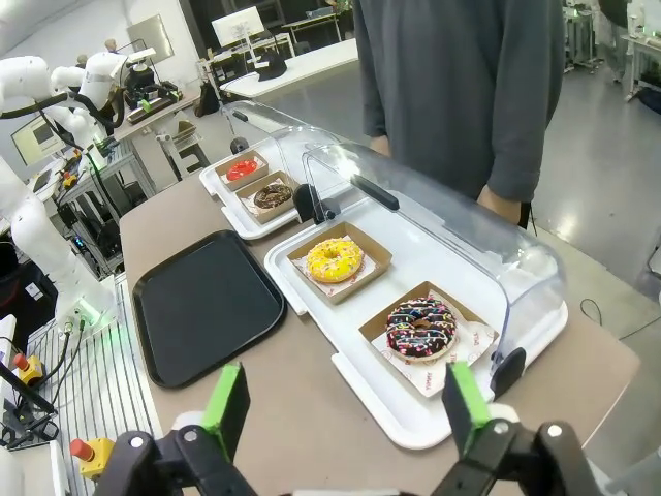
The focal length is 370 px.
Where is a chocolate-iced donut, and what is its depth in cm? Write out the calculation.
Location: (420, 330)
Edge pixels: (386, 329), (455, 329)
Apparent span = 455 - 386 = 69 px
True span ~ 8.9 cm
Depth = focal length * true span / apparent span = 370 * 8.9 / 69 = 47.7 cm
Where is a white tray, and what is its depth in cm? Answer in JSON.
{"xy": [411, 419], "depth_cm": 40.2}
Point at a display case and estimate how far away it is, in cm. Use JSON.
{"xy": [390, 206], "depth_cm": 41.3}
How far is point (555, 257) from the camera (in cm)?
35.5
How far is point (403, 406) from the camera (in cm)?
41.7
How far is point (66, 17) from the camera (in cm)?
391.3
